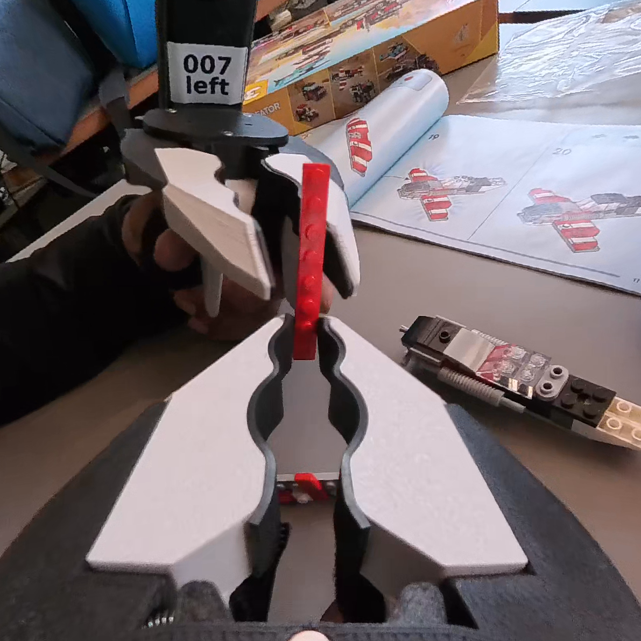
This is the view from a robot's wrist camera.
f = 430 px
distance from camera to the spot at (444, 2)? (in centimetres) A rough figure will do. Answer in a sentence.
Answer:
The spot at (444, 2) sits 41 cm from the camera.
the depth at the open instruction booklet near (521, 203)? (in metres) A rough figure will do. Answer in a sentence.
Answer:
The estimated depth of the open instruction booklet near (521, 203) from the camera is 0.27 m.
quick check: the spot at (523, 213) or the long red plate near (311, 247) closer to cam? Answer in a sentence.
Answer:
Weighing the spot at (523, 213) against the long red plate near (311, 247) for camera distance, the nearer is the long red plate near (311, 247).
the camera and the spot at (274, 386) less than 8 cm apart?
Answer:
No.
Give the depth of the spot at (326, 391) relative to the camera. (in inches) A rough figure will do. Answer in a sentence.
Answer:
Relative to the camera, the spot at (326, 391) sits at a depth of 9 in.
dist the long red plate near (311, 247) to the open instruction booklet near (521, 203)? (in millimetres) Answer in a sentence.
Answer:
A string stretched from the long red plate near (311, 247) to the open instruction booklet near (521, 203) would measure 189 mm.
